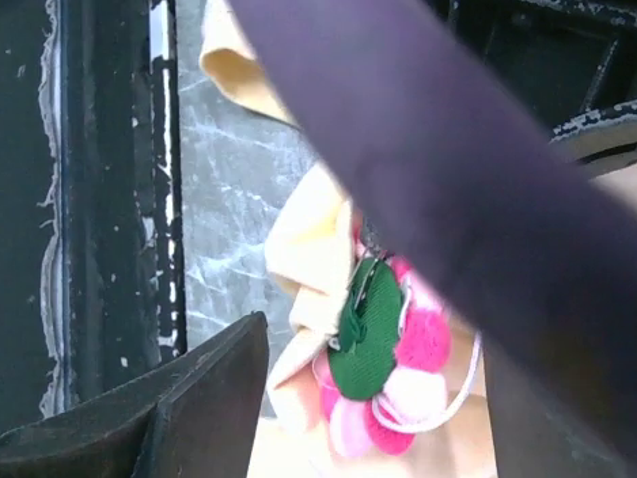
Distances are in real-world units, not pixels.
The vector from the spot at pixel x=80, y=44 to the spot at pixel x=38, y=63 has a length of one inch.
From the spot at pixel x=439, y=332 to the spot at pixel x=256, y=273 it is five inches.
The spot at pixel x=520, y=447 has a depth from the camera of four inches.
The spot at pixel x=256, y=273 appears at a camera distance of eleven inches.
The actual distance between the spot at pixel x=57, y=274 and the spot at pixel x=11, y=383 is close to two inches.
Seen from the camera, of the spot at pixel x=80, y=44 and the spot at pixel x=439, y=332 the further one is the spot at pixel x=80, y=44.
